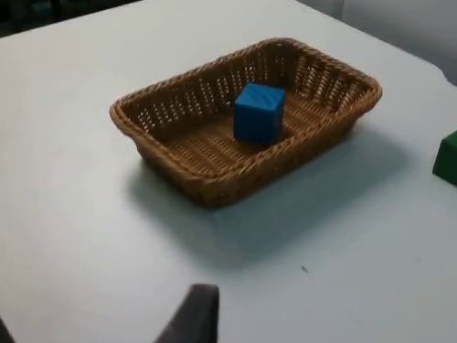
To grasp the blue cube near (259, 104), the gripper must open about 58 mm.
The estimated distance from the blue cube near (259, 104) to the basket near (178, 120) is 113 mm.
